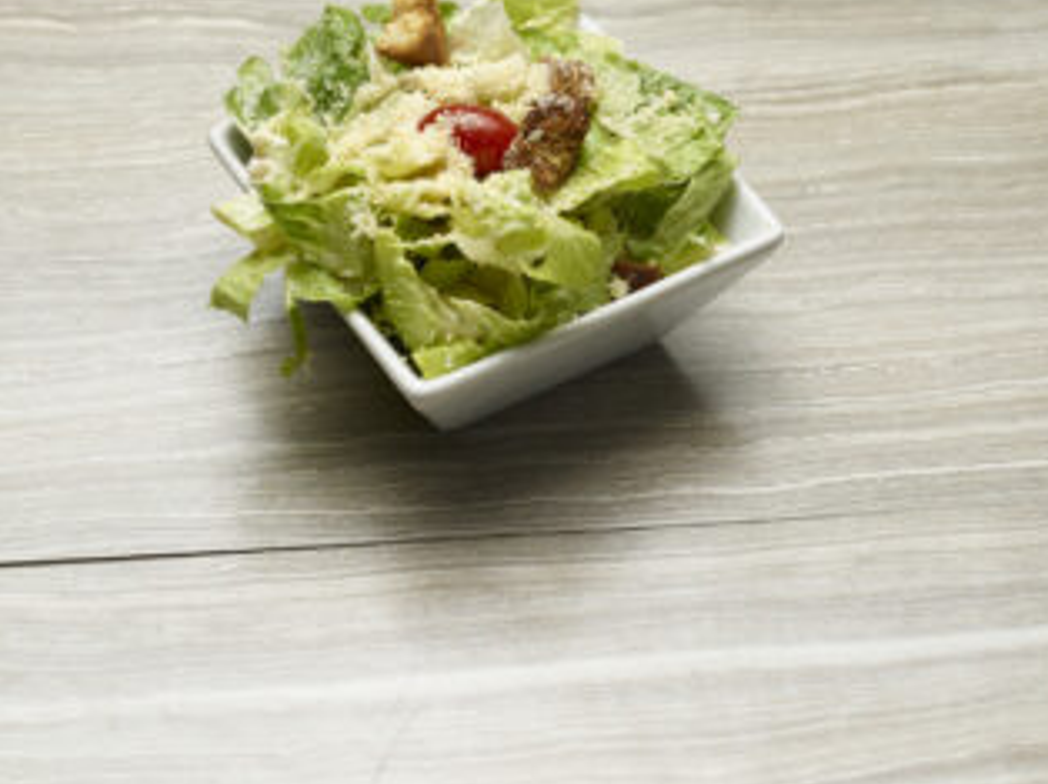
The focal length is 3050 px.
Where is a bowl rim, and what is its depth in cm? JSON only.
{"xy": [562, 331], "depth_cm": 84.9}
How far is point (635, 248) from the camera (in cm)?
86.6
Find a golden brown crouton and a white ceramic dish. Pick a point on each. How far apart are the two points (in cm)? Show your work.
Golden brown crouton: pixel (555, 125), depth ≈ 85.5 cm
White ceramic dish: pixel (572, 335), depth ≈ 85.2 cm
Offset in the image plane ≈ 5.9 cm
Depth offset = 85.5 − 85.2 = 0.3 cm
Straight-line distance = √(offset in the image plane² + depth offset²) = √(5.9² + 0.3²) = 5.9 cm
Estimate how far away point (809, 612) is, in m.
0.852
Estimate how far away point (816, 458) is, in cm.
88.4
